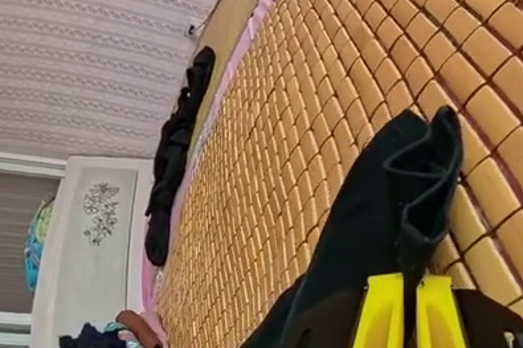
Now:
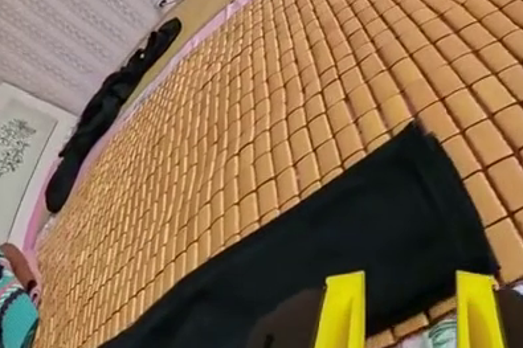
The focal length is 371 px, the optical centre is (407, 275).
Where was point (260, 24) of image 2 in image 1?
[284, 43]
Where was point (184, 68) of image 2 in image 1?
[228, 108]
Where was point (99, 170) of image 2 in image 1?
[185, 229]
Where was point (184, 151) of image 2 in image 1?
[253, 222]
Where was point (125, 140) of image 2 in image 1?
[198, 196]
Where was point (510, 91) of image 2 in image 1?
out of view
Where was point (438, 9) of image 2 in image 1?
out of view
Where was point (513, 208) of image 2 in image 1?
out of view
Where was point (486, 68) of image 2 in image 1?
out of view
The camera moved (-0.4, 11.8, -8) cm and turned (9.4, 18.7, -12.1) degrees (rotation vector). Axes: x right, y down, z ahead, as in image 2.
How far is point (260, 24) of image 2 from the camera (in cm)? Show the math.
Match in image 1: (284, 43)
Lens distortion: too large to triangulate
Estimated depth ~ 49.2 cm
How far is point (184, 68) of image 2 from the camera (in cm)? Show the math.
Match in image 1: (228, 108)
Lens distortion: too large to triangulate
Estimated depth ~ 60.7 cm
